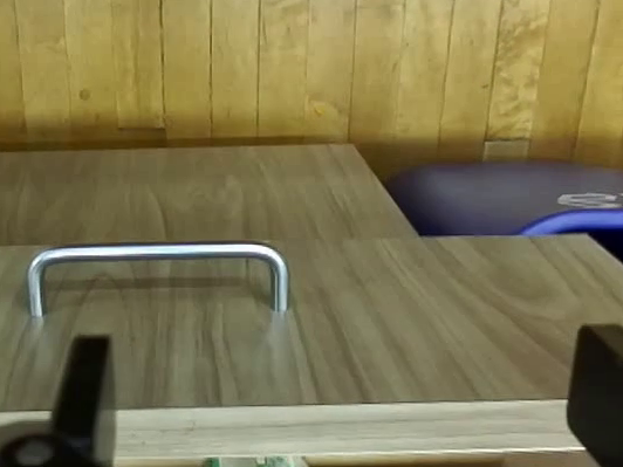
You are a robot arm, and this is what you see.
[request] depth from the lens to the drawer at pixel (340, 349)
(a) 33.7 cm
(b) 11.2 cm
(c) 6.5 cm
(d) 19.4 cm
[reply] (a) 33.7 cm
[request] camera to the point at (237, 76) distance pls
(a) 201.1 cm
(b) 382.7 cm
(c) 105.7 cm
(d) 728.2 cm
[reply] (c) 105.7 cm
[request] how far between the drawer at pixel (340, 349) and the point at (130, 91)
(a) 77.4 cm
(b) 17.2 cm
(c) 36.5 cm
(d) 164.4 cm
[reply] (a) 77.4 cm
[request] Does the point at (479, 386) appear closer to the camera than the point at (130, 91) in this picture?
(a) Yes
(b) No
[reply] (a) Yes
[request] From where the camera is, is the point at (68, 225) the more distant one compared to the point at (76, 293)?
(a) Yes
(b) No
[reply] (a) Yes
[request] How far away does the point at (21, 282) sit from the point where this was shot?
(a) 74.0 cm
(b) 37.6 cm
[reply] (b) 37.6 cm
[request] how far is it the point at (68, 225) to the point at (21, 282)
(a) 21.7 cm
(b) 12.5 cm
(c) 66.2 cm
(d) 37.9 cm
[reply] (d) 37.9 cm
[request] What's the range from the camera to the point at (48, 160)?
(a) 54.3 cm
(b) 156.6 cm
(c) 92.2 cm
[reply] (c) 92.2 cm
